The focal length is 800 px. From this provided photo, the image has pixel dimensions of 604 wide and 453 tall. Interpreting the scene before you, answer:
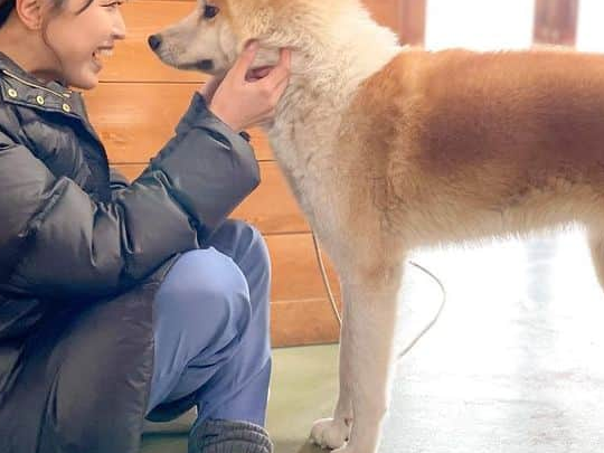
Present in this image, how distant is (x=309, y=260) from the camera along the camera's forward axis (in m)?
2.32

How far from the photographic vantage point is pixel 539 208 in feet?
5.07

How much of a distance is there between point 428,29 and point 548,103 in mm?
4170

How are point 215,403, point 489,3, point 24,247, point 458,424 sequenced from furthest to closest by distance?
point 489,3 > point 458,424 > point 215,403 > point 24,247

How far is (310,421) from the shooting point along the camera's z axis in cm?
188

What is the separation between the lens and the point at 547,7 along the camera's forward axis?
5.35m

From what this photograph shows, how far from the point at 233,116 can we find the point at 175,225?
0.27 m

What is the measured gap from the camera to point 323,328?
2374mm

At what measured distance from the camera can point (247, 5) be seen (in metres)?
1.59

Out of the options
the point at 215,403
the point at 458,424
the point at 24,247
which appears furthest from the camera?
the point at 458,424

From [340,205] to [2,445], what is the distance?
28.7 inches

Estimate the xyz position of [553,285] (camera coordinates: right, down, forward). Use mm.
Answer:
(940, 221, 2996)

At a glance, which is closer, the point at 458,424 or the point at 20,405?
the point at 20,405

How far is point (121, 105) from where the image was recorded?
2087 mm

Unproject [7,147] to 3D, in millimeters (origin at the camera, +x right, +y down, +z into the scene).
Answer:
(-432, -117, 1189)

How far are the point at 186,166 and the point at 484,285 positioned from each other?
1.93 metres

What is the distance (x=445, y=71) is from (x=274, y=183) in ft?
2.53

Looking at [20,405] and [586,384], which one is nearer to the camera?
[20,405]

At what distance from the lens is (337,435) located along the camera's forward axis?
68.4 inches

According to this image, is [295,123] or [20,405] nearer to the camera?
[20,405]

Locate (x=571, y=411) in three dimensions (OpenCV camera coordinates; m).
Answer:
(0.65, 0.44, 1.92)

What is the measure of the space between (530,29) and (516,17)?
0.13 metres

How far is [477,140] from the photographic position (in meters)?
1.52
